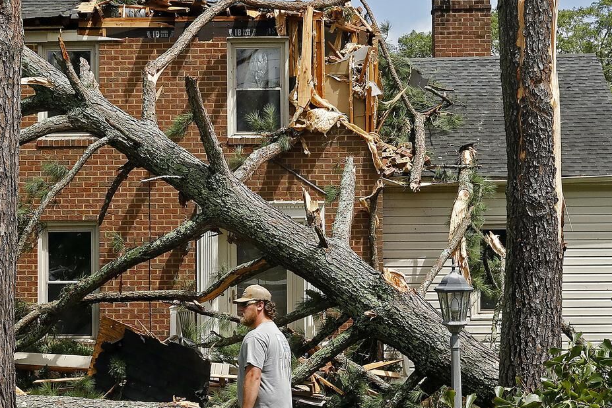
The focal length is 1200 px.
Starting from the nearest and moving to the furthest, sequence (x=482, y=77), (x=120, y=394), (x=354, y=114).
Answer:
(x=120, y=394)
(x=354, y=114)
(x=482, y=77)

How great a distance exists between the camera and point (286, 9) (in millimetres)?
16640

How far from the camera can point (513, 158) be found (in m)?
10.1

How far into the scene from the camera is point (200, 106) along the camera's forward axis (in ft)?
35.6

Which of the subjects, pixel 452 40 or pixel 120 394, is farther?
pixel 452 40

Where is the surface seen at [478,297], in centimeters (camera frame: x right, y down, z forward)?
(248, 135, 1738)

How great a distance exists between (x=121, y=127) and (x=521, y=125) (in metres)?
4.30

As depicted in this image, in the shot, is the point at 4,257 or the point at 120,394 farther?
the point at 120,394

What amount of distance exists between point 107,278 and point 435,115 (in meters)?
7.61

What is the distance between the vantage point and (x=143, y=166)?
12.5 metres

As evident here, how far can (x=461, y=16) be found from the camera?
22.1m

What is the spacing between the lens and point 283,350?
7.54 meters

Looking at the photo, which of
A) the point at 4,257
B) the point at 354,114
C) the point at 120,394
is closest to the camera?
the point at 4,257

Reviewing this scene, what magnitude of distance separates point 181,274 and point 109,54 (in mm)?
3321

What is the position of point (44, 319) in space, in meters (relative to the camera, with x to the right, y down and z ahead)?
(-2.79, 1.24, 12.71)

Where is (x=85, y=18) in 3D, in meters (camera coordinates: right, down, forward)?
(-3.13, -2.63, 16.86)

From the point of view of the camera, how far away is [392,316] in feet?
36.5

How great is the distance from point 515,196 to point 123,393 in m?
6.51

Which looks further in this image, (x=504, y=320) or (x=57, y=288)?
(x=57, y=288)

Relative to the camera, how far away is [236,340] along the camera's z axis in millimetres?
12363

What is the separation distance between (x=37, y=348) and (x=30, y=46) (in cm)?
424

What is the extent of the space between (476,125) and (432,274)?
5.24m

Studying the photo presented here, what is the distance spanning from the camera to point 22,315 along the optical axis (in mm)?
13554
